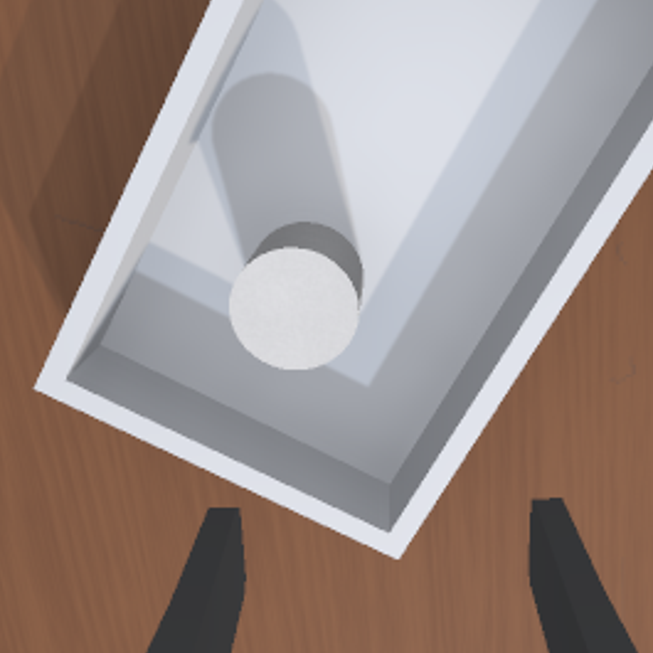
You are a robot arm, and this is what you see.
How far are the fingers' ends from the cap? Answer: 52 millimetres
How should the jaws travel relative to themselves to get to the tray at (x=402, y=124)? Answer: right 4 millimetres, up 42 millimetres, forward 68 millimetres
